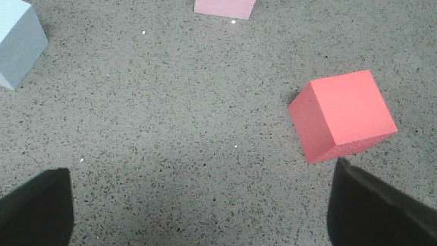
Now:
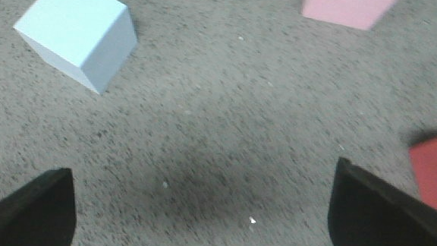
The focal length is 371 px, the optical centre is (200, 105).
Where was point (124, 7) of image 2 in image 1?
[30, 6]
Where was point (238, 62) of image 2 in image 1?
[142, 52]
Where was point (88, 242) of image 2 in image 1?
hidden
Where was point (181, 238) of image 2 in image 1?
[100, 205]
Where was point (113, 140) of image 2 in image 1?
[29, 128]
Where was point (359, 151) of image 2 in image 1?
[250, 114]
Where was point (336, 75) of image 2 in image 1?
[226, 56]
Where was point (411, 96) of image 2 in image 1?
[288, 67]
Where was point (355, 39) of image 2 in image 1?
[239, 27]
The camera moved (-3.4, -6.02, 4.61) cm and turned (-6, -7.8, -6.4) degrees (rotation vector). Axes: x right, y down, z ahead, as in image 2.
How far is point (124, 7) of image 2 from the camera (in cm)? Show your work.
Match in image 1: (30, 6)
Lens distortion: small
With the camera's turn undone = (30, 6) rotated by (6, 7.8, 6.4) degrees = (97, -46)
Parallax in y = -46 - 7 = -53 px
Pixels from centre = -46 - 105 = -151 px
Depth = (focal length * move down - pixels from centre * move ahead) / parallax = (371 * (-6.02) - (-151) * 4.61) / (-53) = (-2233.42 - (-696.11)) / (-53) = -1537.31 / (-53) = 29.0 cm
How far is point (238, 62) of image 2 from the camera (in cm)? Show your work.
Match in image 1: (142, 52)
Lens distortion: small
With the camera's turn undone = (142, 52) rotated by (6, 7.8, 6.4) degrees = (201, 9)
Parallax in y = 9 - 62 = -53 px
Pixels from centre = 9 - 105 = -96 px
Depth = (focal length * move down - pixels from centre * move ahead) / parallax = (371 * (-6.02) - (-96) * 4.61) / (-53) = (-2233.42 - (-442.56)) / (-53) = -1790.86 / (-53) = 33.8 cm
